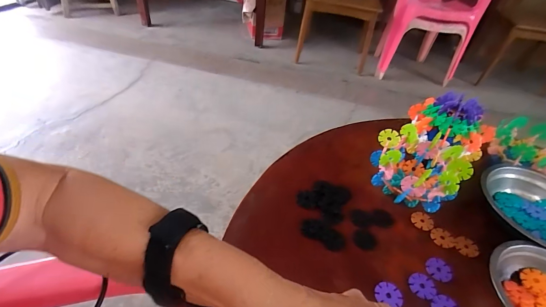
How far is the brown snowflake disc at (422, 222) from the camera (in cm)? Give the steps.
Edges: (410, 216), (434, 225)
True size ≈ 3.8 cm
Apparent size = √((434 - 410)² + (225 - 216)²) = 26 px
Focal length ≈ 300 px
Depth = focal length × true size / apparent size = 300 × 3.8 / 26 = 43.8 cm
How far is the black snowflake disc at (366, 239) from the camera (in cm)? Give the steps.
Edges: (353, 239), (377, 240)
True size ≈ 3.4 cm
Apparent size = √((377 - 353)² + (240 - 239)²) = 24 px
Depth = focal length × true size / apparent size = 300 × 3.4 / 24 = 42.5 cm
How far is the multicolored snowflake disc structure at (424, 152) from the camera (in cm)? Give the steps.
Edges: (474, 99), (395, 203)
True size ≈ 20.4 cm
Apparent size = √((474 - 395)² + (203 - 99)²) = 131 px
Depth = focal length × true size / apparent size = 300 × 20.4 / 131 = 46.7 cm
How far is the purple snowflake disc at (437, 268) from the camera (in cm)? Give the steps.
Edges: (428, 259), (449, 280)
True size ≈ 4.0 cm
Apparent size = √((449 - 428)² + (280 - 259)²) = 30 px
Depth = focal length × true size / apparent size = 300 × 4.0 / 30 = 40.0 cm
